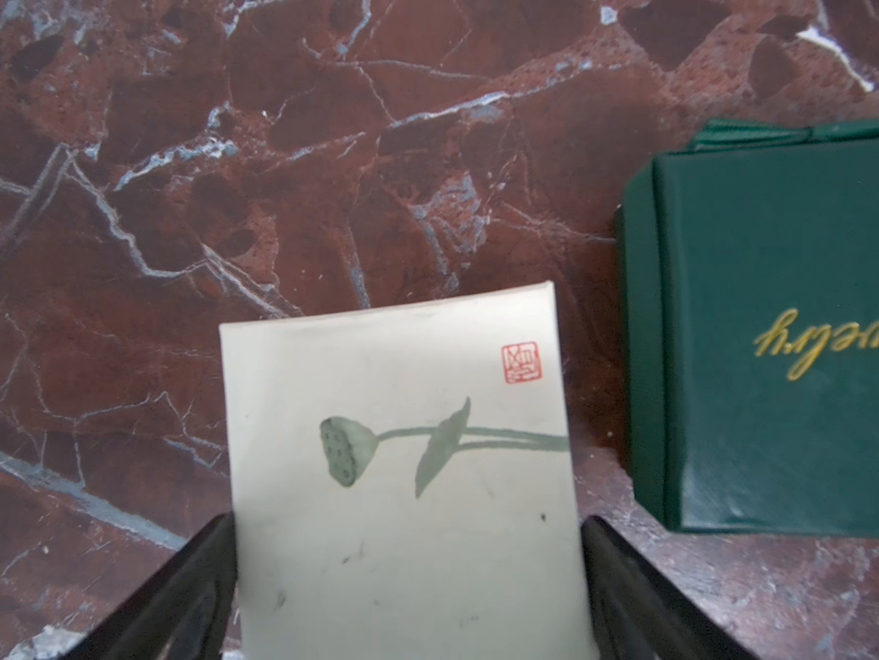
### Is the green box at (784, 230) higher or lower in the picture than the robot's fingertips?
higher

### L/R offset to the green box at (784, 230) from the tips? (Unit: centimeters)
right by 8.5

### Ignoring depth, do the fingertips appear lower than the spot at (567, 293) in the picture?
yes

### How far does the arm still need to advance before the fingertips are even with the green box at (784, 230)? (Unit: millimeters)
22

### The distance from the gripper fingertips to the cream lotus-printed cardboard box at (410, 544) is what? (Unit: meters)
0.007

